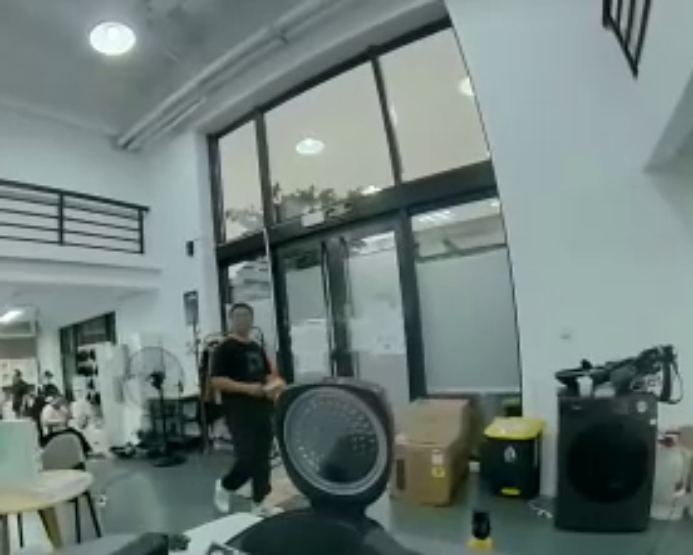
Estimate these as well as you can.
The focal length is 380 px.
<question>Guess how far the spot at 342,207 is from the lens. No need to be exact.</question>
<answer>162 in</answer>
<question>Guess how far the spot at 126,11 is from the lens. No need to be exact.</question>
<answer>130 in</answer>
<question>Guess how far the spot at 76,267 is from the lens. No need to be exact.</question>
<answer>158 in</answer>
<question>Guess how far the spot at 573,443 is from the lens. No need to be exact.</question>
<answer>82 in</answer>
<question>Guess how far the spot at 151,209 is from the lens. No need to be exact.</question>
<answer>201 in</answer>
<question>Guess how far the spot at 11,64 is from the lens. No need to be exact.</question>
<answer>120 in</answer>
